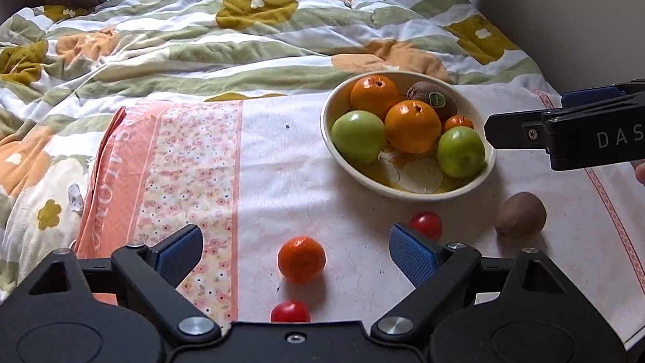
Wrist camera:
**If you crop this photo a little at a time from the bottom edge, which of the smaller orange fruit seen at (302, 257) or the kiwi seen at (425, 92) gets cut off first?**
The smaller orange fruit

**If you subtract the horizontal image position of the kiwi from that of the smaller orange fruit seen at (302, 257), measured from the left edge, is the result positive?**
No

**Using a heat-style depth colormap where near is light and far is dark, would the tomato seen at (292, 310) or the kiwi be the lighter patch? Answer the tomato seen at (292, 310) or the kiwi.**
The tomato

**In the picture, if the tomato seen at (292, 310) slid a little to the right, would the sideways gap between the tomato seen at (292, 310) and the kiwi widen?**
No

